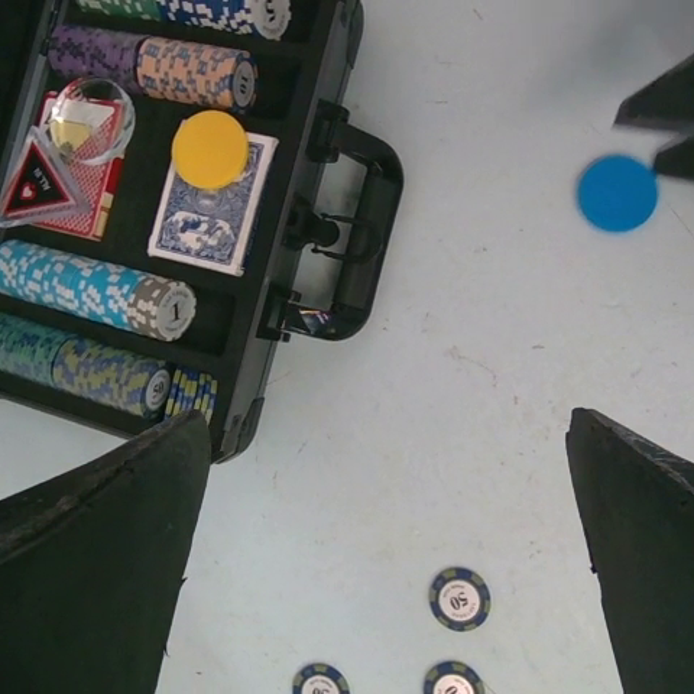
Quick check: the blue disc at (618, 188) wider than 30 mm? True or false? True.
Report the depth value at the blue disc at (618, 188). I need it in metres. Approx. 0.403 m.
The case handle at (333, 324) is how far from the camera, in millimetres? Approx. 409 mm.
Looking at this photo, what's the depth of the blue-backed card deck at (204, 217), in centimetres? Approx. 39.5 cm.
